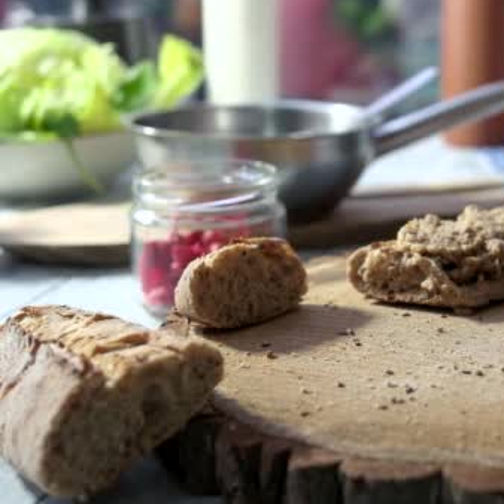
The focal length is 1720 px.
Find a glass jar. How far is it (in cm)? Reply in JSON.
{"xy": [197, 218], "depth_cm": 100.5}
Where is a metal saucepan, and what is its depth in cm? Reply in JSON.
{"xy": [319, 134], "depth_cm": 110.9}
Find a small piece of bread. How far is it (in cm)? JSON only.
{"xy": [461, 260], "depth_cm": 94.8}
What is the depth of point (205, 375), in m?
0.793
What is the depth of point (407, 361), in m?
0.863
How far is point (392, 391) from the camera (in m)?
0.825
